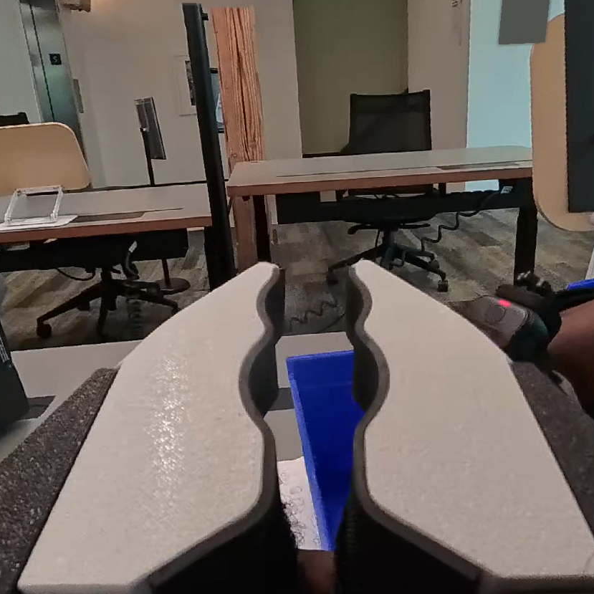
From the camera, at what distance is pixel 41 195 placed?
1.941 meters

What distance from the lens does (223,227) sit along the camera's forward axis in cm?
166.7

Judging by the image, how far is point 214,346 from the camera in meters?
0.100

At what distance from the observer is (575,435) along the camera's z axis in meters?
0.080

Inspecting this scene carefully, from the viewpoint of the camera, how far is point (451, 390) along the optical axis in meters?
0.088

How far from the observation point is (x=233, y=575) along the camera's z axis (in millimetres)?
70

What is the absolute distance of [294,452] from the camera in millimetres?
488
